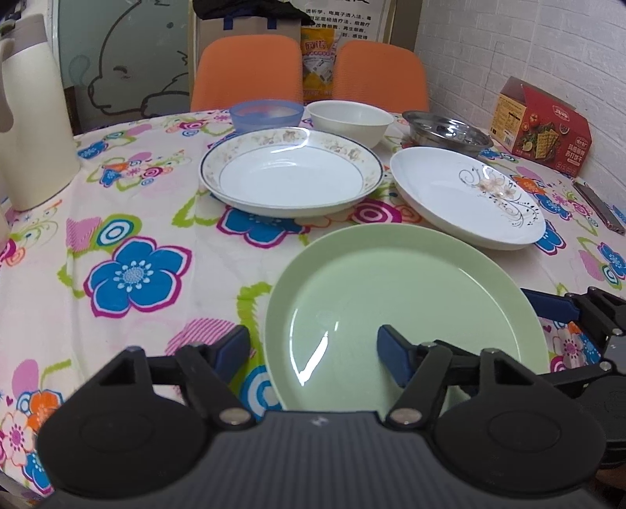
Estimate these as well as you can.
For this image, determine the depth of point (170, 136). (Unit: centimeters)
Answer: 36.8
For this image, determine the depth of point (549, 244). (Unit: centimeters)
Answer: 26.2
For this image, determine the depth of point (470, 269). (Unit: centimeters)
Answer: 20.5
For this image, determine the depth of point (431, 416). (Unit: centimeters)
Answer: 6.0
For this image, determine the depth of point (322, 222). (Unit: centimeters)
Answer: 24.3
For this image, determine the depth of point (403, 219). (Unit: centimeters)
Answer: 25.7
